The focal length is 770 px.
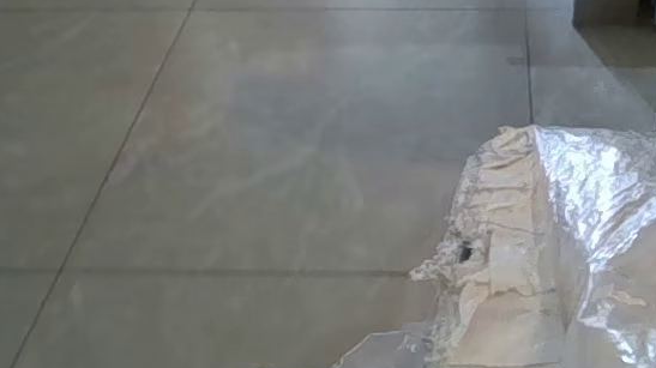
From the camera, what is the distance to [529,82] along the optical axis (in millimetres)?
1227

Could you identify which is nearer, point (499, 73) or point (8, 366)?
point (8, 366)

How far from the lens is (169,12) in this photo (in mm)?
1499

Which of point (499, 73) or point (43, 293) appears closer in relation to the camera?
point (43, 293)

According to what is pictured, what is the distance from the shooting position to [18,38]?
58.62 inches

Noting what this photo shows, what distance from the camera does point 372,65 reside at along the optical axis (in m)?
1.31

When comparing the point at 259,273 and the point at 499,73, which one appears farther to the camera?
the point at 499,73

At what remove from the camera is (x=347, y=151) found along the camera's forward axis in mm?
1165

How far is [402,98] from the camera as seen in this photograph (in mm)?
1235

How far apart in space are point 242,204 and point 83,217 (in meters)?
0.21

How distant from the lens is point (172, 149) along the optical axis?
3.988 ft

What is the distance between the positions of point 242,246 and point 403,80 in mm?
403

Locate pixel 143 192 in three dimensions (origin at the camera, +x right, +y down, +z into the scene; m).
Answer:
(-0.251, 0.013, 1.157)

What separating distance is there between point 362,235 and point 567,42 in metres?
0.54

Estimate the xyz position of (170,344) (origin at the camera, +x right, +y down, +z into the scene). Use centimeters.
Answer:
(-17.8, 18.9, 95.7)

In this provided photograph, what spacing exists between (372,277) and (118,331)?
30.7 centimetres

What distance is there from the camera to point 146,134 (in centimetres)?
125.2

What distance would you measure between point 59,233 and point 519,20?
81.4 centimetres

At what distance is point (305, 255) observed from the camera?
3.368ft

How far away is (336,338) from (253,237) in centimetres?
20.6

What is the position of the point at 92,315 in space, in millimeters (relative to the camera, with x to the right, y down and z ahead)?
(-278, 161, 1008)
